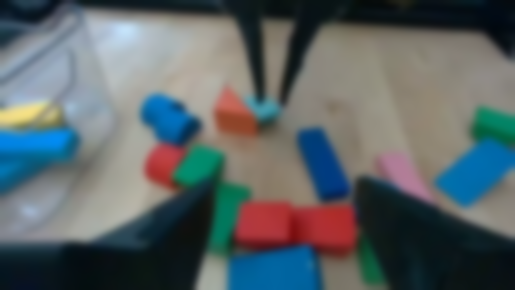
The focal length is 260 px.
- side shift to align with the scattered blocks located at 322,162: Right: 4.4 cm.
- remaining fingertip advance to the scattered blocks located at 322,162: 11.2 cm.
